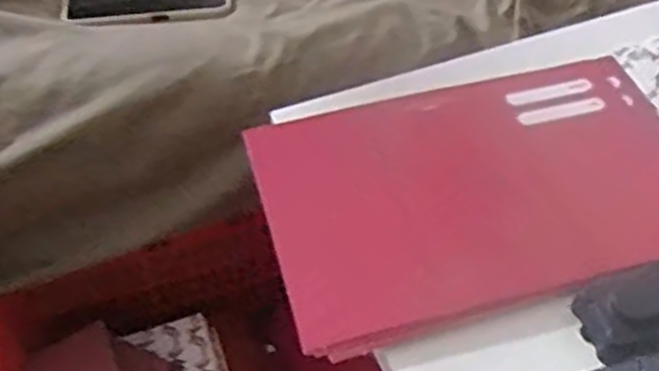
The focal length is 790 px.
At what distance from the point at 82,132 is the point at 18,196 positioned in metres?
0.084

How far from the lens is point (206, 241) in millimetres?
855

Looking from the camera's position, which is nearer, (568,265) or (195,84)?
(568,265)

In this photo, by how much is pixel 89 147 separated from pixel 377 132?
0.290 meters

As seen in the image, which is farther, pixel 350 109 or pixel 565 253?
pixel 350 109

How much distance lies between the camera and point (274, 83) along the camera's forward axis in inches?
29.37

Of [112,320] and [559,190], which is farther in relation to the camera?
[112,320]

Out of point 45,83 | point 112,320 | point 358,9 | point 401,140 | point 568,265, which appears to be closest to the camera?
point 568,265

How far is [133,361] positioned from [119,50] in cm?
32.8

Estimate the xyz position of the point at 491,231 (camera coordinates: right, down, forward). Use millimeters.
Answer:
(102, 29, 489)

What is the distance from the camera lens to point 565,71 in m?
0.573

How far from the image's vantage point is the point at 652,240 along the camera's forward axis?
1.576 feet

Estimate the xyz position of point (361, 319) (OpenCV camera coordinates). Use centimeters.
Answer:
(1.8, 7.6, 44.8)

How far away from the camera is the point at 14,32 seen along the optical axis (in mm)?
765

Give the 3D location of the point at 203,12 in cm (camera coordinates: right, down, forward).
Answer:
(-12.9, -17.7, 80.9)

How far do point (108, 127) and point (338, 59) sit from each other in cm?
22.2

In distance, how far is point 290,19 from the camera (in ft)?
2.607

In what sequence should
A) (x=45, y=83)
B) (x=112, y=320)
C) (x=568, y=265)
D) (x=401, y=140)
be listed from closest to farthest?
(x=568, y=265) < (x=401, y=140) < (x=45, y=83) < (x=112, y=320)

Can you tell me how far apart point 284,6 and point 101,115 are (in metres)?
0.225

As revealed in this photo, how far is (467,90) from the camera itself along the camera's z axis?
56.6cm

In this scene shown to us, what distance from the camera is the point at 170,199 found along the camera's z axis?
2.504 ft

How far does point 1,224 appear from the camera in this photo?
72.2cm

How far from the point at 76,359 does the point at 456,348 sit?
0.520m
